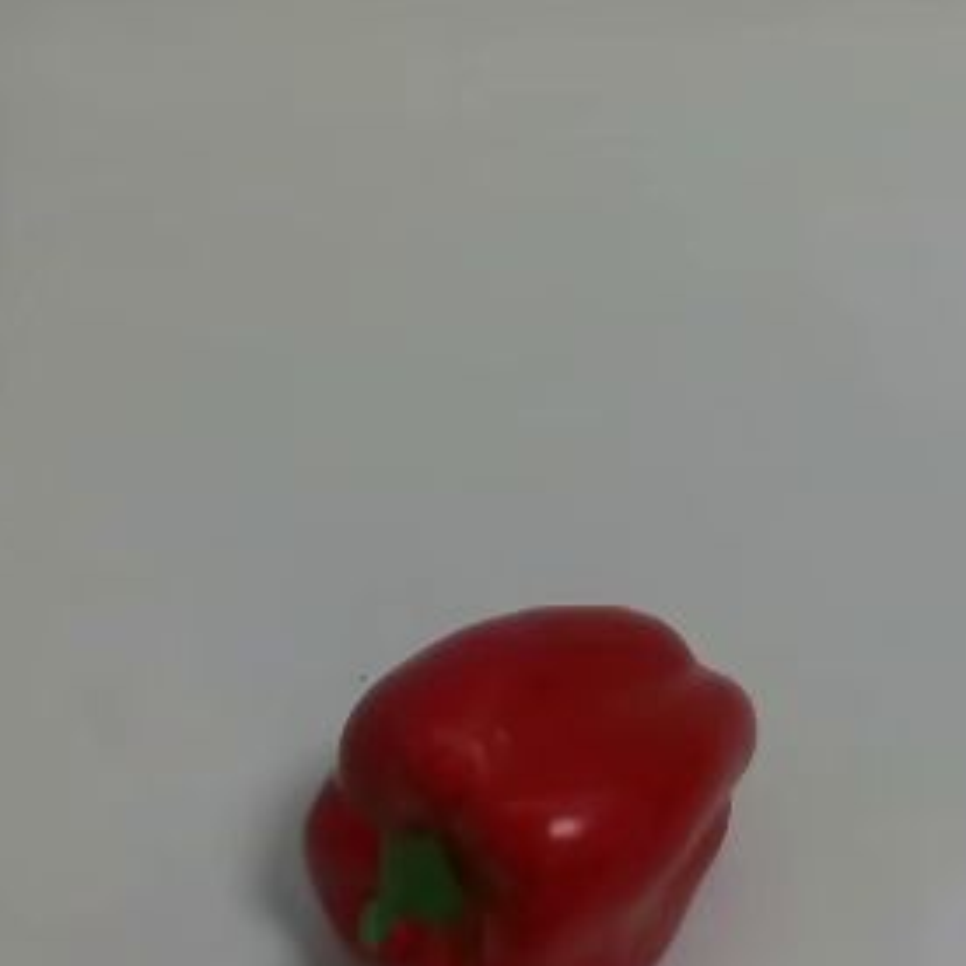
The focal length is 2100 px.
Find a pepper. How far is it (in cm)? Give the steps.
Location: (519, 810)
Opposite edges: (344, 729), (686, 905)
Size in the image = √((686 − 344)² + (905 − 729)²) = 385 px
True size ≈ 7.5 cm
Depth = focal length × true size ÷ size in the image = 2100 × 7.5 ÷ 385 = 40.9 cm
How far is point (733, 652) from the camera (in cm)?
49.2
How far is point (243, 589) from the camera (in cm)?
50.4
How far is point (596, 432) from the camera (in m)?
0.542
